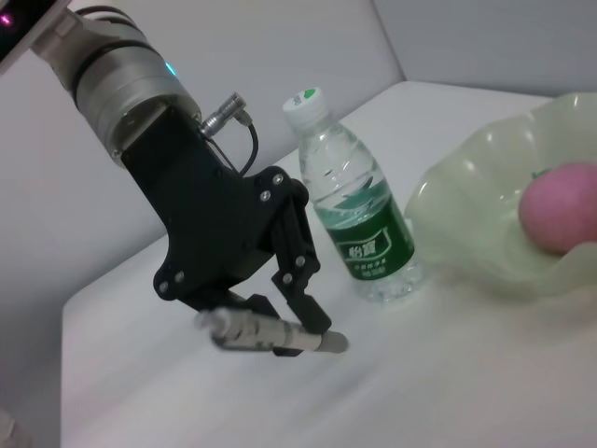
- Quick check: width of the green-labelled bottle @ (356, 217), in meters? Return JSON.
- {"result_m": 0.059}
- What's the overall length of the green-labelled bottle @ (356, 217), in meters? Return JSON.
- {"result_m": 0.179}
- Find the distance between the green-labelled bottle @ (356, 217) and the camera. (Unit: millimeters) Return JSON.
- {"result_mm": 414}
